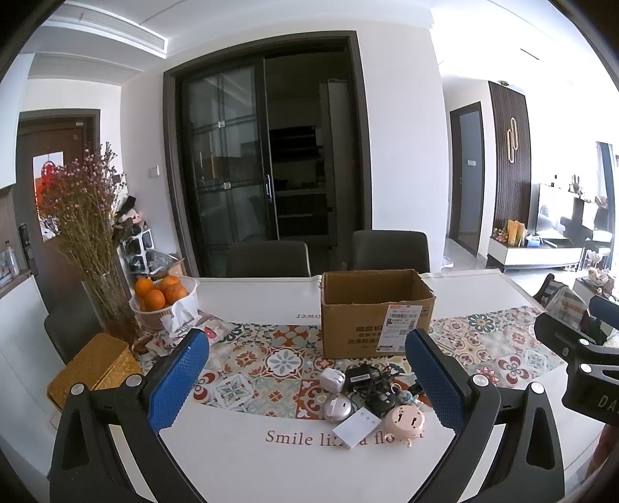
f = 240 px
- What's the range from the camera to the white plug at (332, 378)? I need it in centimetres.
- 40.7 cm
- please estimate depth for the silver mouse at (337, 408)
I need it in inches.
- 14.2 in
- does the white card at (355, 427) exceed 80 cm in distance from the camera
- No
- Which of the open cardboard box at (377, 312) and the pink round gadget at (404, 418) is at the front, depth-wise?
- The pink round gadget
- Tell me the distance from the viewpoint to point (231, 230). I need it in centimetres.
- 191.1 cm
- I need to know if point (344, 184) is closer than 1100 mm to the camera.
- No
